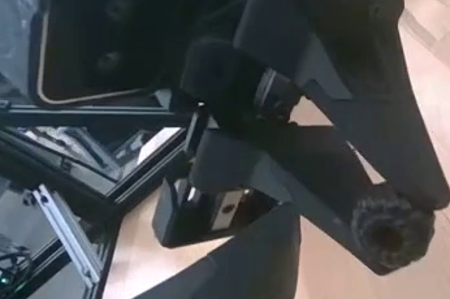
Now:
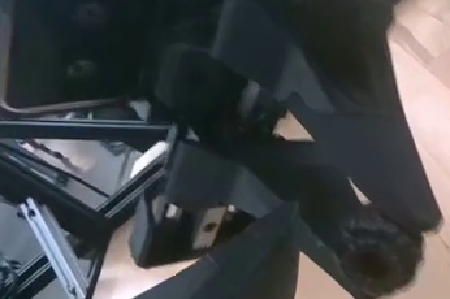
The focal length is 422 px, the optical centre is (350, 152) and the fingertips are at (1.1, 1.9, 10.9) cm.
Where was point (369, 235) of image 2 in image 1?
[384, 210]
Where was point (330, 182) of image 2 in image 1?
[346, 164]
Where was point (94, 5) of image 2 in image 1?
[121, 1]
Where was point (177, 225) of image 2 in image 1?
[196, 208]
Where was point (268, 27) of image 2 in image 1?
[289, 21]
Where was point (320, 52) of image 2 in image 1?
[337, 43]
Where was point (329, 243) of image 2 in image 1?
[346, 219]
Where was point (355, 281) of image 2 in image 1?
[372, 253]
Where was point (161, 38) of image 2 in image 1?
[184, 30]
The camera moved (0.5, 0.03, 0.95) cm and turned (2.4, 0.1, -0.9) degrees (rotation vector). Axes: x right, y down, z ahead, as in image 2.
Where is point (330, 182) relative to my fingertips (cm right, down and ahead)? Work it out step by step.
Match in image 1: (346, 164)
Lens distortion: small
Corrected for the turn = (346, 164) rotated by (-2.4, -0.1, 0.9) degrees = (345, 182)
Disparity in x = 345 - 330 = 15 px
Pixels from centre = 345 - 350 = -5 px
Depth = (focal length * move right - pixels from centre * move ahead) / disparity = (422 * 0.5 - (-5) * 0.95) / 15 = (211 - (-4.75)) / 15 = 215.75 / 15 = 14.4 cm
Right of the camera = (x - centre x) * depth / focal length = (330 - 350) * 14.4 / 422 = -0.7 cm
Down from the camera = (y - centre y) * depth / focal length = (182 - 152) * 14.4 / 422 = 1.0 cm
Offset = (right, down, depth) - fingertips = (-0.7, 1.0, 14.4) - (1.1, 1.9, 10.9) = (-1.8, -0.9, 3.5) cm
Would closing now pinch that exact spot? no
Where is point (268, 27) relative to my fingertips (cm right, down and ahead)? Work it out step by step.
Match in image 1: (289, 21)
Lens distortion: small
Corrected for the turn = (289, 21) rotated by (-2.4, -0.1, 0.9) degrees = (291, 39)
Disparity in x = 291 - 268 = 23 px
Pixels from centre = 291 - 350 = -59 px
Depth = (focal length * move right - pixels from centre * move ahead) / disparity = (422 * 0.5 - (-59) * 0.95) / 23 = (211 - (-56.05)) / 23 = 267.05 / 23 = 11.6 cm
Right of the camera = (x - centre x) * depth / focal length = (268 - 350) * 11.6 / 422 = -2.3 cm
Down from the camera = (y - centre y) * depth / focal length = (27 - 152) * 11.6 / 422 = -3.4 cm
Offset = (right, down, depth) - fingertips = (-2.3, -3.4, 11.6) - (1.1, 1.9, 10.9) = (-3.4, -5.3, 0.7) cm
Would closing now pinch that exact spot? no
